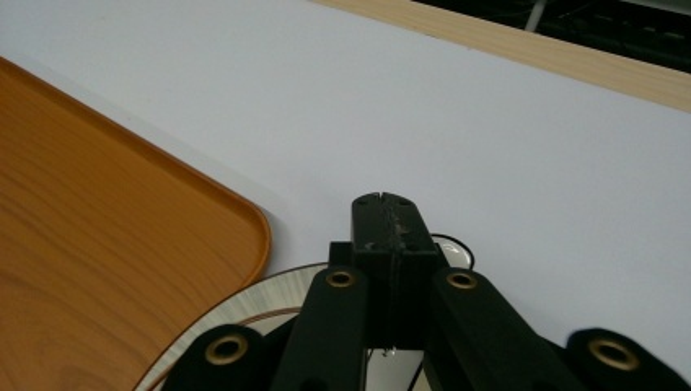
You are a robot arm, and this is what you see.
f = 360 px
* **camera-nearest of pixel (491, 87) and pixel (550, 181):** Pixel (550, 181)
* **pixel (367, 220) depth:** 10.0 cm
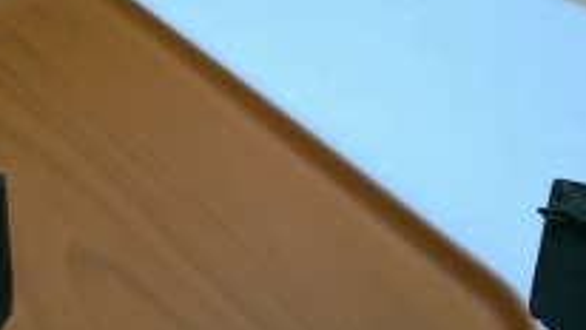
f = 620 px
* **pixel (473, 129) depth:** 32.4 cm
